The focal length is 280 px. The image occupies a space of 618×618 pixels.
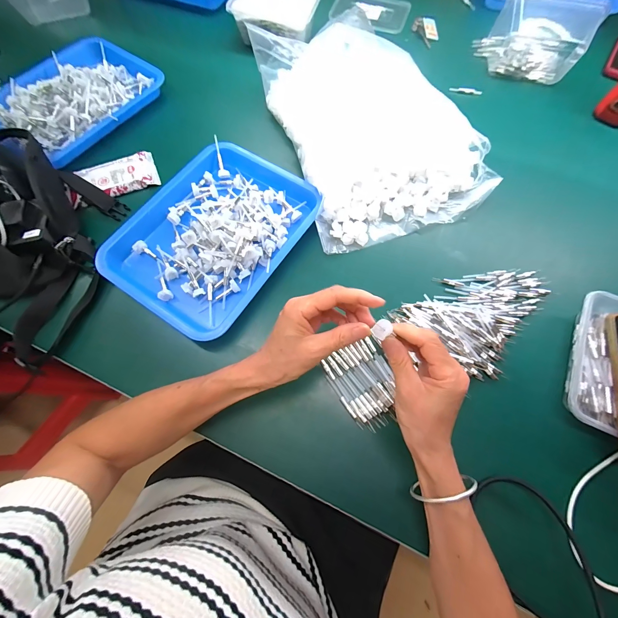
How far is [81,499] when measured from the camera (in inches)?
9.25

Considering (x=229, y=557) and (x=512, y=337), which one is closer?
(x=229, y=557)

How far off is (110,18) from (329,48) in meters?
0.619

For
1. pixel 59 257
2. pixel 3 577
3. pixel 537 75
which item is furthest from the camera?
pixel 537 75

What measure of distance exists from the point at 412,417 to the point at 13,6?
1.128 meters

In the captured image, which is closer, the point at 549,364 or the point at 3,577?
the point at 3,577

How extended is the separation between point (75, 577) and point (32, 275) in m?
0.369

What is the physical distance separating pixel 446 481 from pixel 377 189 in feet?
1.290

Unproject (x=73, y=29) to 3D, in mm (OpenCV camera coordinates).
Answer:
(-550, -652, 662)

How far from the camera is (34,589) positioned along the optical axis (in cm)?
18.2

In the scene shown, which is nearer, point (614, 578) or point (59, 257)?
point (614, 578)

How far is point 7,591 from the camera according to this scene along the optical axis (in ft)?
0.551

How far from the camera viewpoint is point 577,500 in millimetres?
311

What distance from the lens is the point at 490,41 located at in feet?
1.947

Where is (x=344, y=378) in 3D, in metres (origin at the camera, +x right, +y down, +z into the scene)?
(0.044, 0.087, 0.356)

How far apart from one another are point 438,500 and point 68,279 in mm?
525

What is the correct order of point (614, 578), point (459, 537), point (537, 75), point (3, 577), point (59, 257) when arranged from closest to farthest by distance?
point (3, 577) → point (459, 537) → point (614, 578) → point (59, 257) → point (537, 75)

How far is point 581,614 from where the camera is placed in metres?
0.261

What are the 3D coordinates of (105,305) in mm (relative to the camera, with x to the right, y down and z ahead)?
(-282, -4, 394)

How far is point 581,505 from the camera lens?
308 millimetres

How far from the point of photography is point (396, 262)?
0.436m

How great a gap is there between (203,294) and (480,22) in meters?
0.860

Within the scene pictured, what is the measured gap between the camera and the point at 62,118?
0.485m
